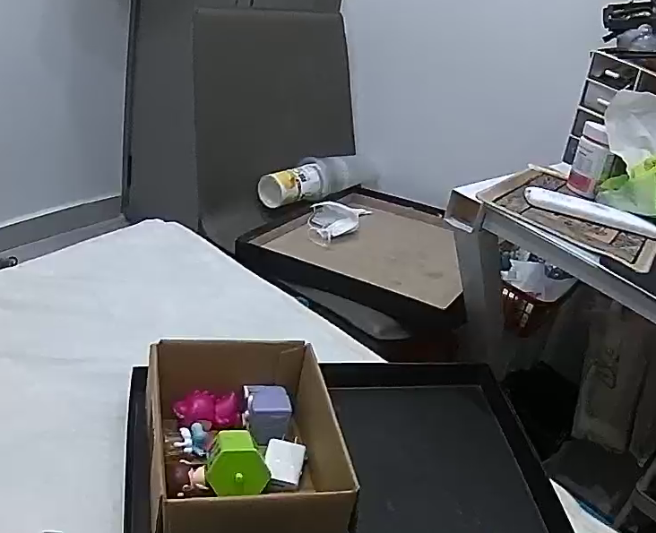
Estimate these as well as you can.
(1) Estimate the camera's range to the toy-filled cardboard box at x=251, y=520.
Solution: approximately 457 millimeters
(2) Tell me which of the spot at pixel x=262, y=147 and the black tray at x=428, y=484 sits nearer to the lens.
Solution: the black tray at x=428, y=484
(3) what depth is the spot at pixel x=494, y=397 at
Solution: approximately 731 millimeters
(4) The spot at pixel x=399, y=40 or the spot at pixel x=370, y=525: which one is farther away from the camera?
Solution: the spot at pixel x=399, y=40
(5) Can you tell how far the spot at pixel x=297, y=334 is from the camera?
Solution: approximately 810 millimeters
